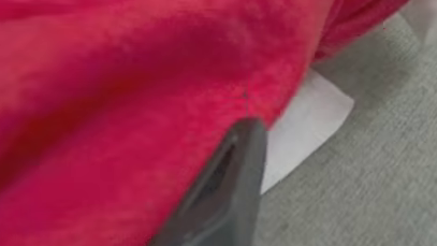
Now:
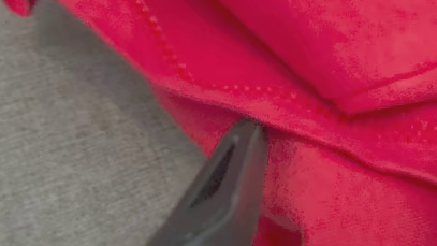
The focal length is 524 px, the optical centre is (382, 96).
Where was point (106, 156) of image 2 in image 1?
out of view
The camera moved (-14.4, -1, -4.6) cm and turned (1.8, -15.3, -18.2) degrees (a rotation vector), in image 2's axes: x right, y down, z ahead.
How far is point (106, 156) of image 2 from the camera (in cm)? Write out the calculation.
Match in image 1: out of view, so can't triangulate
Depth ~ 13.1 cm
